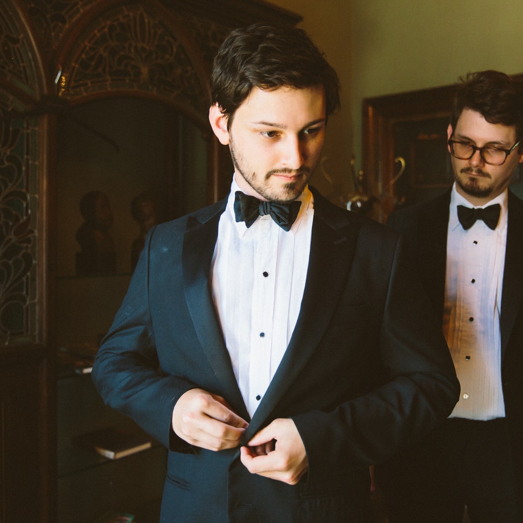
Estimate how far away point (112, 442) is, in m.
2.510
